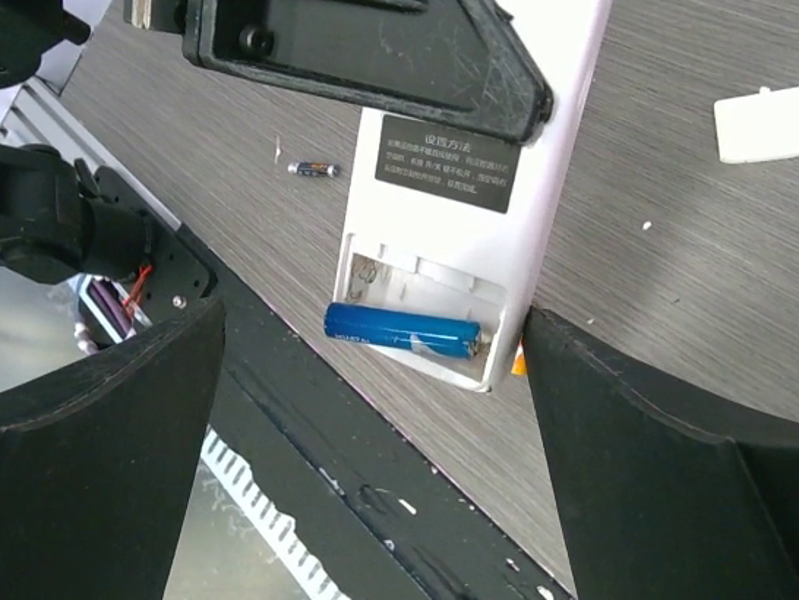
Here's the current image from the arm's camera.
Q1. how far from the blue battery at pixel (353, 322) are the gripper tips right now
Roughly is fine.
A1. 8 mm.

Q2. how much left or right till im lined up with the small white battery cover at pixel (771, 125)
Roughly is fine.
A2. Right 204 mm.

Q3. Along the approach direction, how far is the small white battery cover at pixel (771, 125) past the fingertips? Roughly is fine.
A3. 157 mm.

